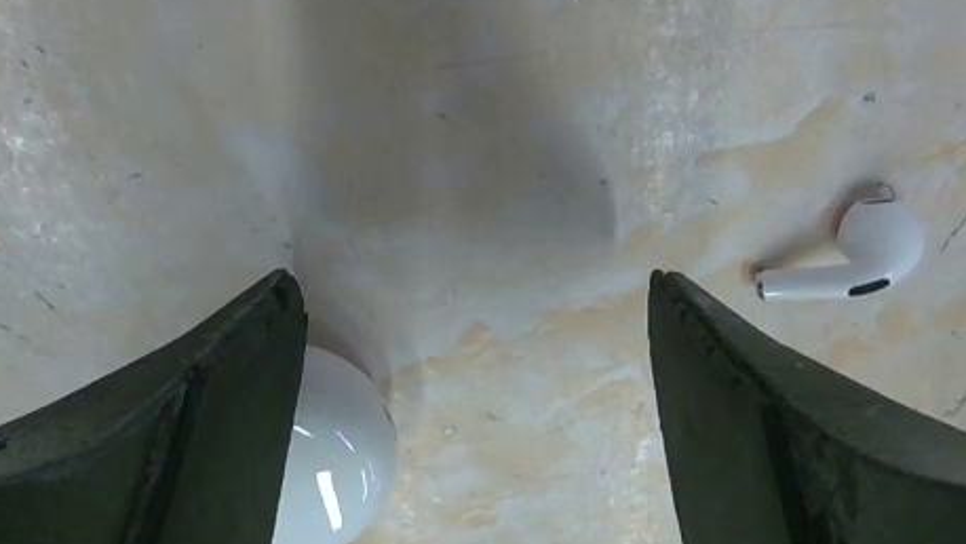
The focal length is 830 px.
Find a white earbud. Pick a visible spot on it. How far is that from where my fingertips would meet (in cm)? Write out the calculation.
Where the fingertips would meet: at (478, 295), depth ≈ 14.9 cm
White earbud: at (880, 239), depth ≈ 15.7 cm
Ahead = object depth − fingertip depth = 15.7 − 14.9 = 0.8 cm
Right of the fingertips ≈ 7.7 cm
Down from the fingertips ≈ -0.9 cm
Straight-line distance = √(ahead² + right² + down²) = √(0.8² + 7.7² + (-0.9)²) = 7.8 cm
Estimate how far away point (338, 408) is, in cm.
14.9
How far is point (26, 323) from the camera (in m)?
0.153
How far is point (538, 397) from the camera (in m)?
0.177
